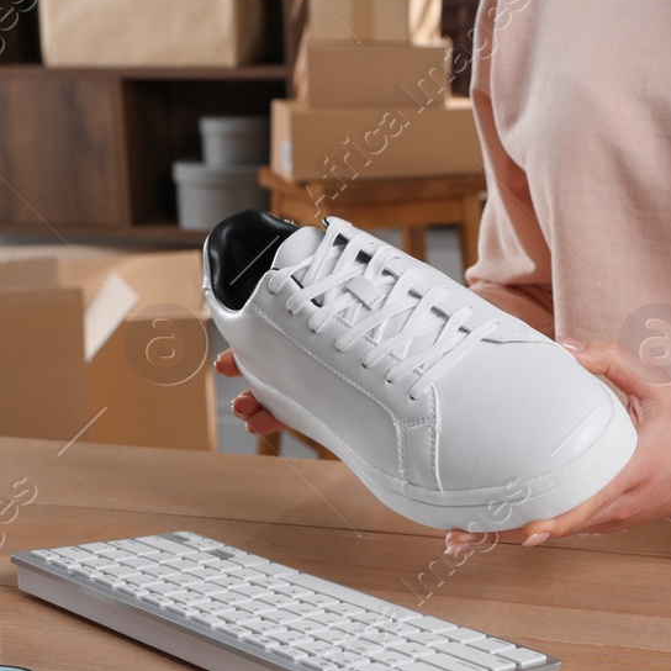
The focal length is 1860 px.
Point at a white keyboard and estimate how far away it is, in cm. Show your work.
Position in the image: (278, 627)
Edge pixels: (14, 559), (550, 670)
Size in the image = √((550 - 14)² + (670 - 559)²) = 547 px
Physical size ≈ 26.7 cm
Depth = focal length · physical size / size in the image = 1860 · 26.7 / 547 = 90.8 cm
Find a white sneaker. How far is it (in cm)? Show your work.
Position in the image: (410, 374)
Edge pixels: (205, 252), (600, 489)
Size in the image = √((600 - 205)² + (489 - 252)²) = 461 px
Physical size ≈ 22.9 cm
Depth = focal length · physical size / size in the image = 1860 · 22.9 / 461 = 92.4 cm
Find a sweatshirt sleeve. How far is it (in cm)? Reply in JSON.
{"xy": [507, 184], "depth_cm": 137.2}
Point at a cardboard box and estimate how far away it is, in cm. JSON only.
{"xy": [64, 344], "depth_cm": 159.4}
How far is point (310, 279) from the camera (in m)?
0.948
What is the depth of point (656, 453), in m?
0.956
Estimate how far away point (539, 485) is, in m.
0.888
